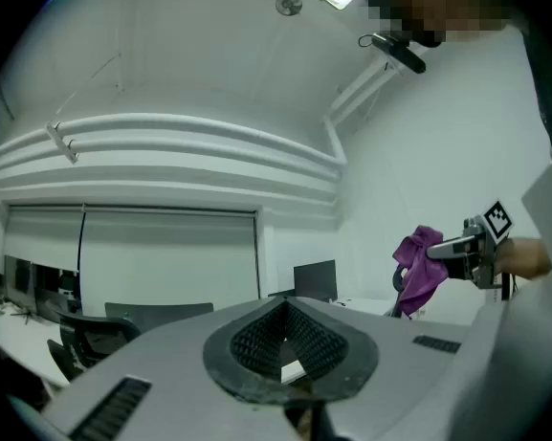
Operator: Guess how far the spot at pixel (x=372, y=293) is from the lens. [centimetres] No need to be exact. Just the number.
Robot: 126
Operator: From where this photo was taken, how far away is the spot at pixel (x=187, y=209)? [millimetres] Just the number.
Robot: 1196
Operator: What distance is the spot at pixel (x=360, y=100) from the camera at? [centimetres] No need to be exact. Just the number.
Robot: 129
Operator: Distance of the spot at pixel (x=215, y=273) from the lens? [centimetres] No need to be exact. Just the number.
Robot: 118
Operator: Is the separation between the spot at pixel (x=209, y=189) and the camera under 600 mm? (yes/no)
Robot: No.
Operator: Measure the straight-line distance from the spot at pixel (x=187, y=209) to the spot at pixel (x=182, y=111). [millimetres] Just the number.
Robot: 1026
